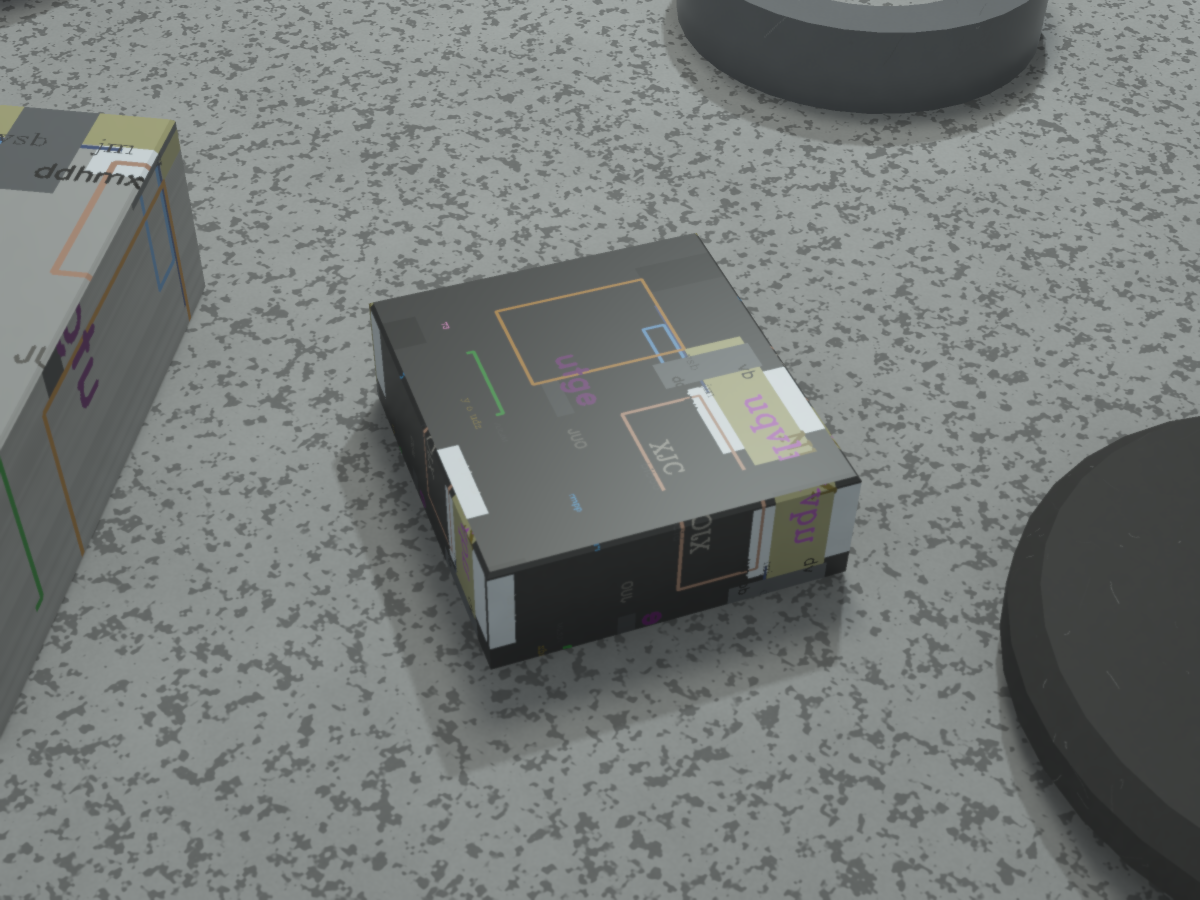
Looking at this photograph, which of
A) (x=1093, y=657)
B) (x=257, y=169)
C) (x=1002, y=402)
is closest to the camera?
(x=1093, y=657)

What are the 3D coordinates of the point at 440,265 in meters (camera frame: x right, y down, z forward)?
(-0.037, -0.043, 0.403)

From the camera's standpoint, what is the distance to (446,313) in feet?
1.146

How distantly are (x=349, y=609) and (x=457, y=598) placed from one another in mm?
20

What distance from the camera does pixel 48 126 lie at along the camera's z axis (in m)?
0.360

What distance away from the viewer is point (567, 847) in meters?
0.292

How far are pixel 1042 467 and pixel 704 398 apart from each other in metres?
0.077

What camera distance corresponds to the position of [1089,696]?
0.294 metres

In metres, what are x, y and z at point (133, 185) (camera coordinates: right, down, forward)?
(-0.093, -0.053, 0.346)

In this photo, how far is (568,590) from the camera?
1.017 ft

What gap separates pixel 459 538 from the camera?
316 millimetres

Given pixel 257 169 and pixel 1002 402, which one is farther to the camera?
pixel 257 169

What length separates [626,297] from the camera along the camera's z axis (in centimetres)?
35.4

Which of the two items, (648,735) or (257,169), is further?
(257,169)

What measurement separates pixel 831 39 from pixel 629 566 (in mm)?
186

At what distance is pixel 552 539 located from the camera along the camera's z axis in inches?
12.04

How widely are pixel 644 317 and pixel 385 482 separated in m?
0.062
